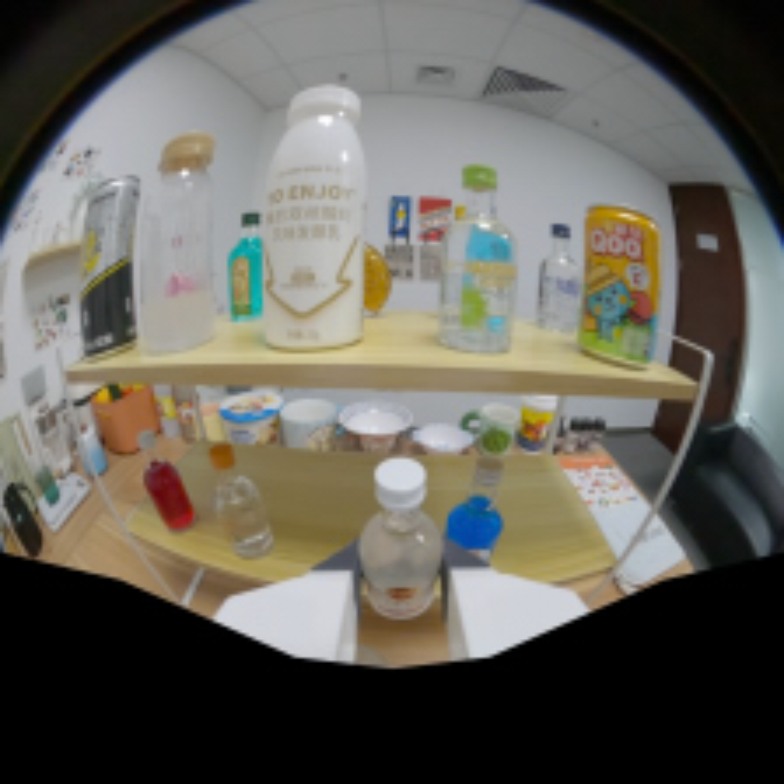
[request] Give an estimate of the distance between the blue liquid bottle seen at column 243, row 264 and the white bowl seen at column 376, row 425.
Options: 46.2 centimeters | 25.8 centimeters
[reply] 46.2 centimeters
